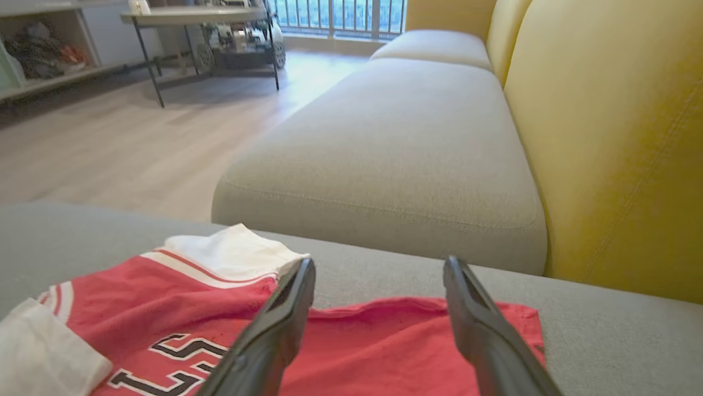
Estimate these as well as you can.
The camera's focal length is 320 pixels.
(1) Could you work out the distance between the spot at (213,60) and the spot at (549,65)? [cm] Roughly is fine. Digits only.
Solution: 257
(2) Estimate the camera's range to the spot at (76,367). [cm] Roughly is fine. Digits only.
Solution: 19
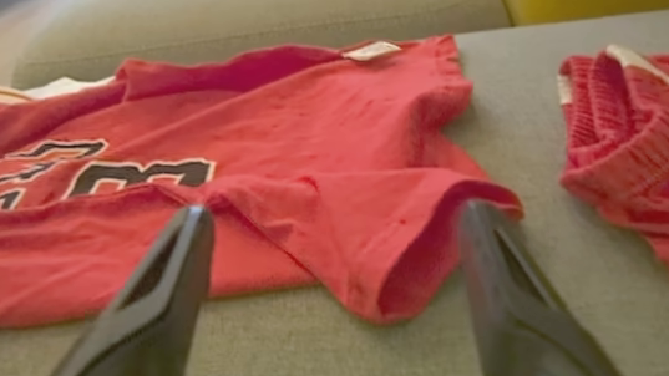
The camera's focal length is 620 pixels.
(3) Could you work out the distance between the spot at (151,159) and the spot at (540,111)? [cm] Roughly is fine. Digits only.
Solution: 21
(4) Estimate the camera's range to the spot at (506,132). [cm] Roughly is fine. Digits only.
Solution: 31
